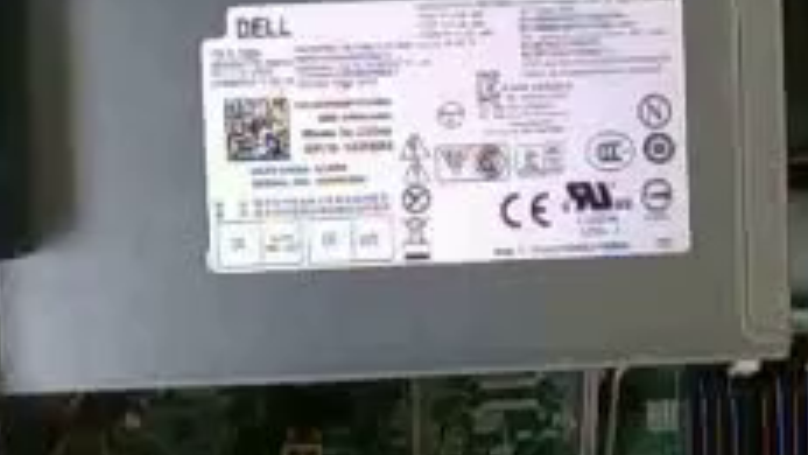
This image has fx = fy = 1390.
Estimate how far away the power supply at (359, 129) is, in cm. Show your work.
Real span ≈ 12.1 cm
Opposite edges: (30, 144), (778, 112)
Span in pixels = √((778 − 30)² + (144 − 112)²) = 749 px
Depth = focal length × real span ÷ span in pixels = 1390 × 12.1 ÷ 749 = 22.5 cm
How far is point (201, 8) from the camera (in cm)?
22.1
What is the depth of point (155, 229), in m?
0.223
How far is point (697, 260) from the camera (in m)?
0.224
